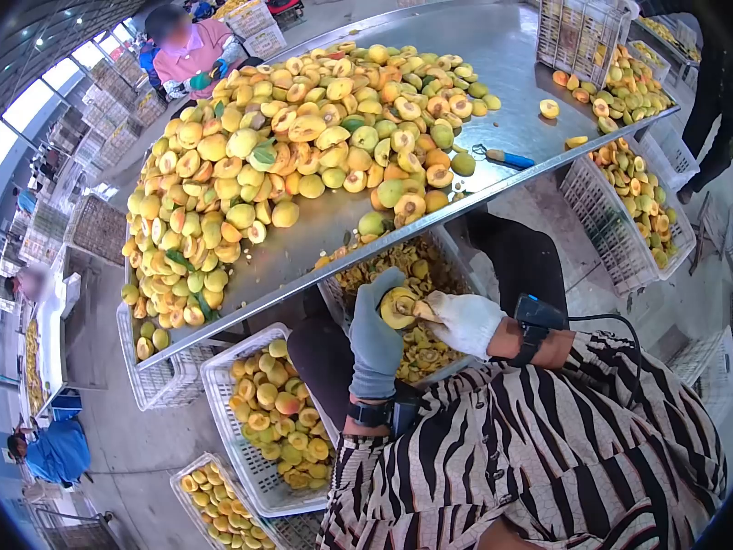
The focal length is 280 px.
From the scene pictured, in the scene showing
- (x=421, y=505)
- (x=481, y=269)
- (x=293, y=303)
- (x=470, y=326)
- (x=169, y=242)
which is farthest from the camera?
(x=293, y=303)

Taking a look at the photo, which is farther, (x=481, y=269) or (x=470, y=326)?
(x=481, y=269)

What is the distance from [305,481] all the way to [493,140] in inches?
44.69

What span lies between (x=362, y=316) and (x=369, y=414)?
13.9cm

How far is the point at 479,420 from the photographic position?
1.024 feet

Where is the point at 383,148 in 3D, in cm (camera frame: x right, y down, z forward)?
(3.6, -26.3, 54.5)

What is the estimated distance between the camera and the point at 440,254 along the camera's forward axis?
786mm

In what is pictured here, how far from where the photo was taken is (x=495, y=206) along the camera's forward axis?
0.936 metres

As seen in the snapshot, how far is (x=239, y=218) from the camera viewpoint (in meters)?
0.587

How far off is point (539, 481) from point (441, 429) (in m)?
0.170

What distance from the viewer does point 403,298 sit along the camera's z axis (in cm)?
41.6

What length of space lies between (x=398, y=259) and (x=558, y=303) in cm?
48.7

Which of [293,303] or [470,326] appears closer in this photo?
[470,326]

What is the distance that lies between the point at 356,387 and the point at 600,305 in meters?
0.922

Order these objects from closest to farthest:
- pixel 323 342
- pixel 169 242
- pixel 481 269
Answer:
pixel 323 342 → pixel 169 242 → pixel 481 269

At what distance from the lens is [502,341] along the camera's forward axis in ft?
1.104

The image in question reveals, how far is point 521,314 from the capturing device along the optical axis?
31.2 centimetres

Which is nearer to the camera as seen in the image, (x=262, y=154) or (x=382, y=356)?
(x=382, y=356)

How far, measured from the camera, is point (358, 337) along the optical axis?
37.7 cm

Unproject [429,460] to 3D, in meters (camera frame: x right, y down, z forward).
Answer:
(0.071, 0.209, 0.263)

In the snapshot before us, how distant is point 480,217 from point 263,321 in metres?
0.805

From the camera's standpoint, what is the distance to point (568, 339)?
11.80 inches

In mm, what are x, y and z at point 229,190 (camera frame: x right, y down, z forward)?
(-313, -193, 571)
